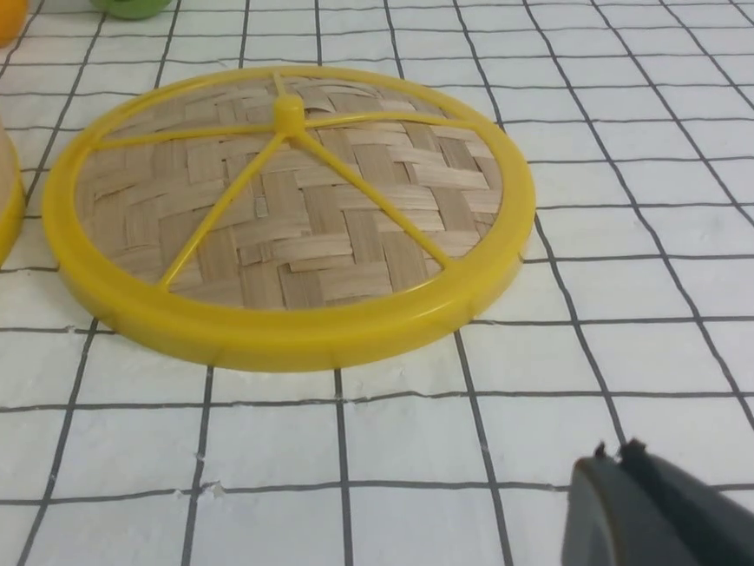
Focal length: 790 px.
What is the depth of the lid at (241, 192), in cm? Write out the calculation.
Real size ≈ 22.0 cm
Edges: (45, 207), (524, 172)
Size in pixels = √((524 - 45)² + (207 - 172)²) = 480 px
Distance from the camera = focal length · real size / size in pixels = 790 · 22.0 / 480 = 36.2 cm
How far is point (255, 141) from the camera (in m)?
0.363
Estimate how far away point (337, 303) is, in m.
0.302
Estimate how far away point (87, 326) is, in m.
0.324
